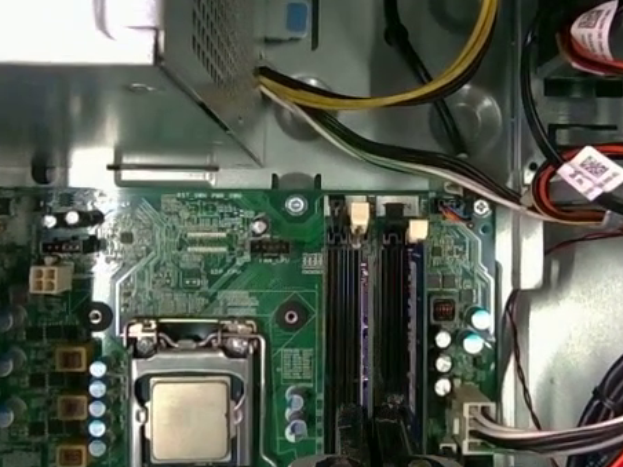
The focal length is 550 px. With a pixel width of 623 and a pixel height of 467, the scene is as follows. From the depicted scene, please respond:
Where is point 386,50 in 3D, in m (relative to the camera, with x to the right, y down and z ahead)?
(0.031, -0.076, 0.222)

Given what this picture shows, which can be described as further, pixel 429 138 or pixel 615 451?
pixel 429 138

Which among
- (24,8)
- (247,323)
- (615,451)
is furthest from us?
(247,323)

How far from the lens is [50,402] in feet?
0.705

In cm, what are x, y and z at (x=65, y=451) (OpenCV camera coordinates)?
(-9.2, 8.2, 21.0)

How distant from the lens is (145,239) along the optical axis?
21.4cm

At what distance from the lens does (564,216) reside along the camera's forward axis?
7.57 inches

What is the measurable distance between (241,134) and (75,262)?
102 mm

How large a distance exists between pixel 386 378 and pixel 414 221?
0.194ft

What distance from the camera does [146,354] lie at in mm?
211

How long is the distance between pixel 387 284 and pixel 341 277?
0.018 m

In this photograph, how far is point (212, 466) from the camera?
0.693 ft

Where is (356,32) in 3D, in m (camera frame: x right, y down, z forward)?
(0.019, -0.083, 0.222)

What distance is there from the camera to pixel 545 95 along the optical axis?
0.712ft

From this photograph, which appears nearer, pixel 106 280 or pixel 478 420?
pixel 478 420

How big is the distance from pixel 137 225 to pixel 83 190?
0.024 m

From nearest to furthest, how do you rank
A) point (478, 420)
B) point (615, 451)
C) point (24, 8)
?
1. point (24, 8)
2. point (615, 451)
3. point (478, 420)

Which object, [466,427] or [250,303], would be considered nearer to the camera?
[466,427]

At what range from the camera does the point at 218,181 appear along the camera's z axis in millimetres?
218

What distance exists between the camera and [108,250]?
214 mm

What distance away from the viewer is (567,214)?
0.192 m

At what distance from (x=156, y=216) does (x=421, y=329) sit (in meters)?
0.109

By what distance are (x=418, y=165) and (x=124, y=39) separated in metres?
0.153
